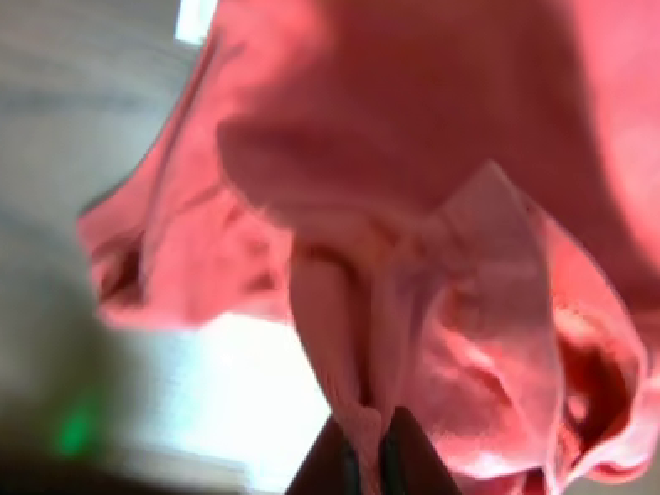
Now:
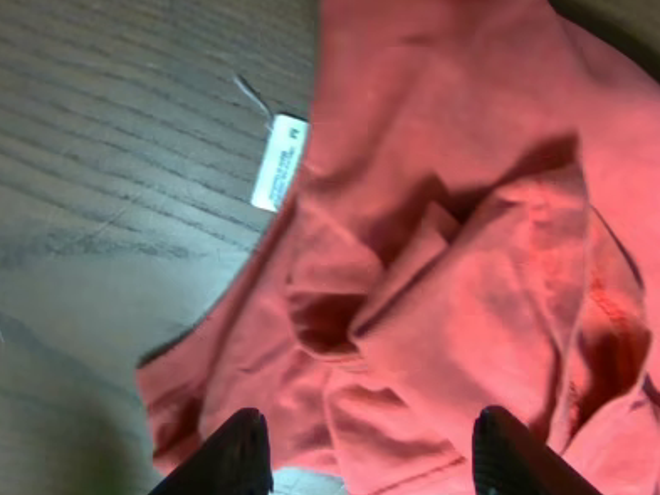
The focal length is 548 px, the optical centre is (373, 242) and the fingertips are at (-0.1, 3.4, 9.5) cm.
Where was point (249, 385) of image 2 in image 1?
[186, 226]
